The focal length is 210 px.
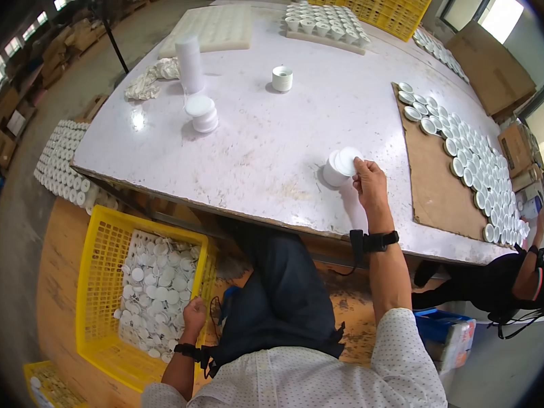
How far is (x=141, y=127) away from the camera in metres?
0.484

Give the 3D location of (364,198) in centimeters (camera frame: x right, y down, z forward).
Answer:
(19.4, -1.1, 41.1)

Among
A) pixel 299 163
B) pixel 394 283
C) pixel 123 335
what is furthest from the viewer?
pixel 123 335

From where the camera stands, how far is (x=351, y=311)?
111.7 centimetres

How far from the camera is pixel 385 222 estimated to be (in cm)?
36.7

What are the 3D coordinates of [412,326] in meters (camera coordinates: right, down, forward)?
(0.228, 0.200, 0.238)

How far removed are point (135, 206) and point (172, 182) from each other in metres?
0.768

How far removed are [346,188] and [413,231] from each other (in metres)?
0.233

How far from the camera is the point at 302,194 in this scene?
1.529 ft

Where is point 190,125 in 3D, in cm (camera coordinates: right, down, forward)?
(-21.3, -20.7, 49.3)

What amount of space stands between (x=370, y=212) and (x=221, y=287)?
3.095 feet

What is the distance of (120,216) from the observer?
2.328 ft

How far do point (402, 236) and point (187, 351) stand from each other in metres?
0.616

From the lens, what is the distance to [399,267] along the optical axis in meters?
0.325

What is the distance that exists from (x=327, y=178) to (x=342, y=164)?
0.211 ft

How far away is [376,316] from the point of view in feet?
1.099

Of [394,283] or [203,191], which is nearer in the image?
[394,283]

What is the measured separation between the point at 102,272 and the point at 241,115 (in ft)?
3.238

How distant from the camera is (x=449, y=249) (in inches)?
18.27

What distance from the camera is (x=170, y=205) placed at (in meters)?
1.185

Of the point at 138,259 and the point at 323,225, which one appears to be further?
the point at 138,259

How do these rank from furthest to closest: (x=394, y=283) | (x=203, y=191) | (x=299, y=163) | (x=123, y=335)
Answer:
(x=123, y=335) → (x=299, y=163) → (x=203, y=191) → (x=394, y=283)
